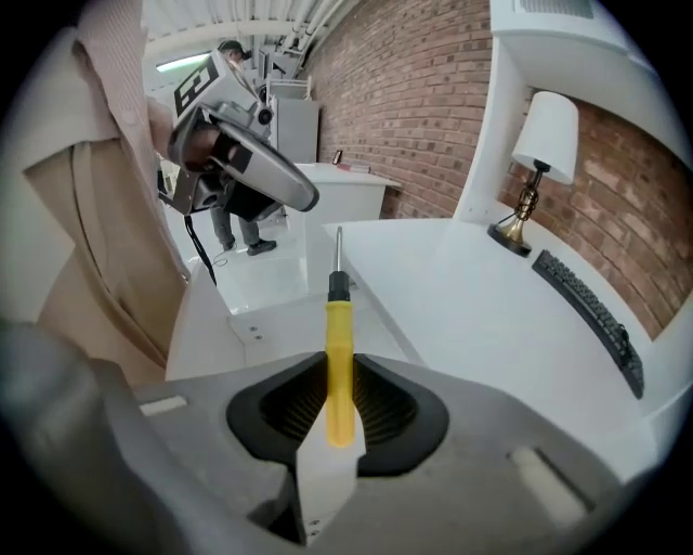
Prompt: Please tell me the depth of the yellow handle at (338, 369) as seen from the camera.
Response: about 10.3 cm

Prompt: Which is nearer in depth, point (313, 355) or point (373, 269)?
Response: point (313, 355)

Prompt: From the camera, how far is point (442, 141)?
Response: about 55.9 cm

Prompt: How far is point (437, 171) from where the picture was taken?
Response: about 64.0 cm

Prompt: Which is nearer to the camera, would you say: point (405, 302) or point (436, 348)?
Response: point (436, 348)

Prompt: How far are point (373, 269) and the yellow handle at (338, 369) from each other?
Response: about 11.2 cm

